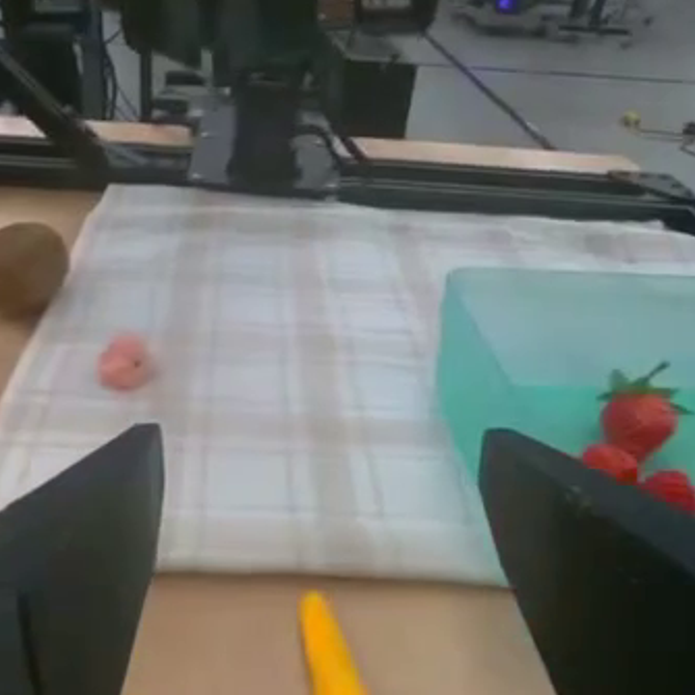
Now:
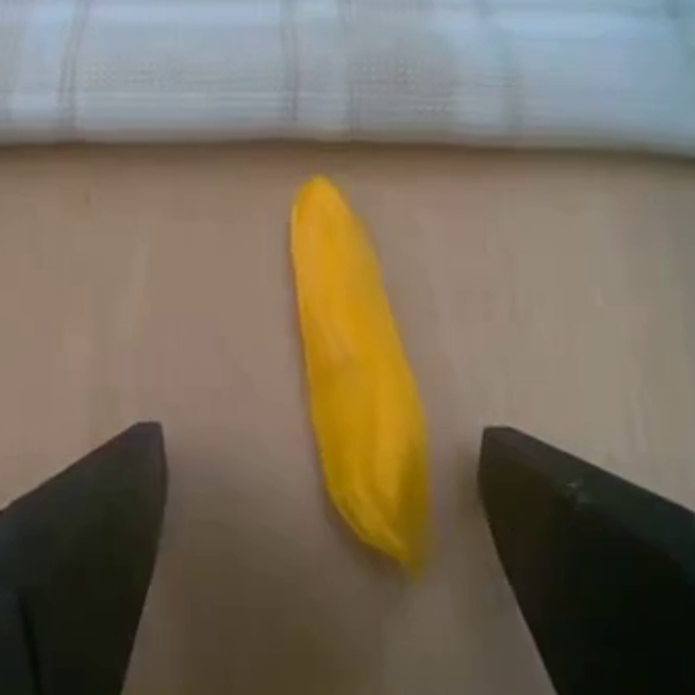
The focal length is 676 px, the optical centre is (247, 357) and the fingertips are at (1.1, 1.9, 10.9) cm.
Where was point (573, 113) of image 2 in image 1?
[424, 565]
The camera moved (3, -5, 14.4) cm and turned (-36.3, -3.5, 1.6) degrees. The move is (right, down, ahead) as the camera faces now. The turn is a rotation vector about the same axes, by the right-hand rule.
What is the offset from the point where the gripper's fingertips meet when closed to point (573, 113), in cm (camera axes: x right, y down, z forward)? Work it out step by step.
In image 1: (424, 565)
Lens distortion: small
With the camera's turn undone = (424, 565) rotated by (36.3, 3.5, -1.6) degrees = (473, 115)
Shift in x = 473 - 573 = -100 px
Pixels from centre = 473 - 247 = 226 px
Depth = (focal length * move right - pixels from centre * move ahead) / shift = (676 * 3 - 226 * 14.4) / (-100) = (2028 - 3254.4) / (-100) = -1226.4 / (-100) = 12.3 cm
Right of the camera = (x - centre x) * depth / focal length = (573 - 247) * 12.3 / 676 = 5.9 cm
Down from the camera = (y - centre y) * depth / focal length = (113 - 357) * 12.3 / 676 = -4.4 cm
Offset = (right, down, depth) - fingertips = (5.9, -4.4, 12.3) - (1.1, 1.9, 10.9) = (4.8, -6.3, 1.4) cm
Between the fingers? no
